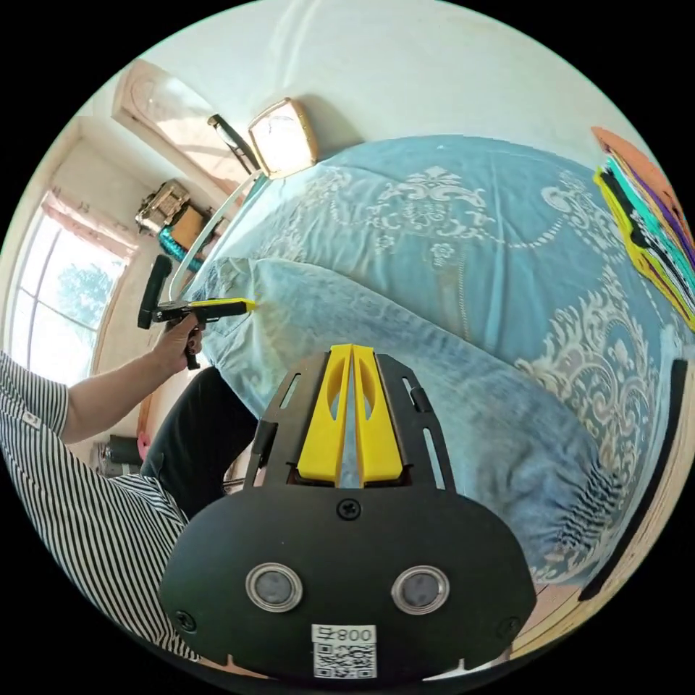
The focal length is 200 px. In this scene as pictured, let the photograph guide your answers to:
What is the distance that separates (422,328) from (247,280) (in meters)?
0.550

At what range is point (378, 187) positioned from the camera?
1.607ft

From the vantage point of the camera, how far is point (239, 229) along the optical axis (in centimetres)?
85.4

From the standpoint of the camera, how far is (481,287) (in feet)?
0.951

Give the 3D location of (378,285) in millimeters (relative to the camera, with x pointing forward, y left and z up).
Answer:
(378, -57, 130)

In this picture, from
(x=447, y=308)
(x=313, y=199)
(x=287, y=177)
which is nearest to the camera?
(x=447, y=308)

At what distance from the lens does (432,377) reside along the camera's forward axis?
0.921 ft

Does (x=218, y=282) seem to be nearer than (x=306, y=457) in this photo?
No

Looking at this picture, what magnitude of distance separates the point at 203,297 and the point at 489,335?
87.5 cm

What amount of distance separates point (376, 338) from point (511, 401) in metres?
0.229

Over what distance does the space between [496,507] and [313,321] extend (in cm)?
44.8

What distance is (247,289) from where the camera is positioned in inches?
22.21

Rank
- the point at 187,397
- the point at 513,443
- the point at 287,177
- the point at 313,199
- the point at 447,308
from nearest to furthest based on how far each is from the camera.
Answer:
the point at 513,443 → the point at 447,308 → the point at 187,397 → the point at 313,199 → the point at 287,177

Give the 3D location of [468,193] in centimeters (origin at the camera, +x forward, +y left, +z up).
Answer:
(35.4, -29.3, 39.0)

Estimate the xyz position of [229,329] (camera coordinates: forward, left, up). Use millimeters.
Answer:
(540, 359, 69)

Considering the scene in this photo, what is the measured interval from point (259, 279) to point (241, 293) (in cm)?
9.9

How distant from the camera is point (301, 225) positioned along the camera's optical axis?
59.0 centimetres

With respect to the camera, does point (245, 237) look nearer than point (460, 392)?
No

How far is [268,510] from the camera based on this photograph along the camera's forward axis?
4.2 cm

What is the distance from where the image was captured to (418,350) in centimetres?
30.3

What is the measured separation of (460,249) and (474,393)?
270mm

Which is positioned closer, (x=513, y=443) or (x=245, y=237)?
(x=513, y=443)

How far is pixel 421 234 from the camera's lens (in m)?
0.376
